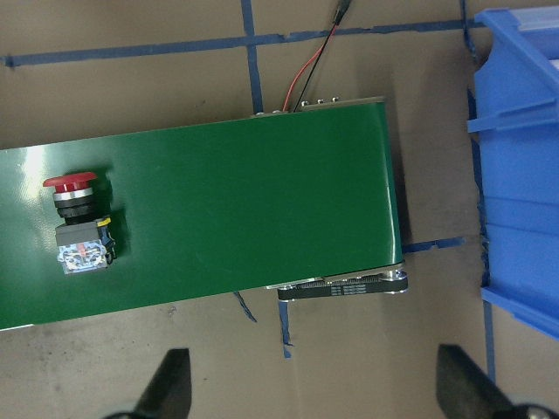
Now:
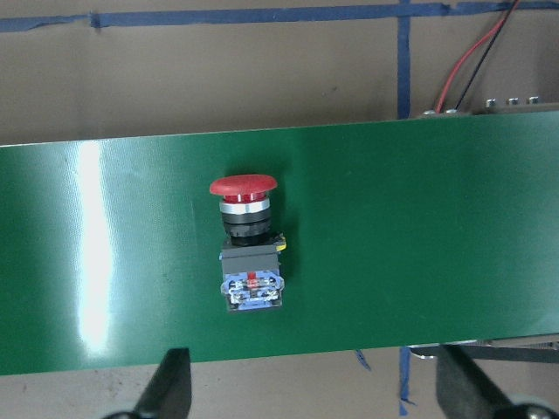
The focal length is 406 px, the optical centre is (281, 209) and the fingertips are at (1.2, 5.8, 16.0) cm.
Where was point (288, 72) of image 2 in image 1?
[165, 92]
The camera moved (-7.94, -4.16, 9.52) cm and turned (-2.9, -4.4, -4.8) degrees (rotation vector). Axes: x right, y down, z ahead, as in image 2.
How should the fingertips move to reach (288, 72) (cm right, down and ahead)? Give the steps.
Same point in image 1: (165, 92)
Lens distortion: small
With the camera's turn undone = (165, 92) rotated by (2.9, 4.4, 4.8) degrees = (207, 64)
Disparity in x = 207 - 288 = -81 px
Pixels from centre = 207 - 281 = -74 px
Depth = (focal length * move right - pixels from centre * move ahead) / disparity = (406 * (-7.94) - (-74) * 9.52) / (-81) = (-3223.64 - (-704.48)) / (-81) = -2519.16 / (-81) = 31.1 cm
Right of the camera = (x - centre x) * depth / focal length = (288 - 281) * 31.1 / 406 = 0.5 cm
Down from the camera = (y - centre y) * depth / focal length = (72 - 209) * 31.1 / 406 = -10.5 cm
Offset = (right, down, depth) - fingertips = (0.5, -10.5, 31.1) - (1.2, 5.8, 16.0) = (-0.7, -16.3, 15.1) cm
Between the fingers? no
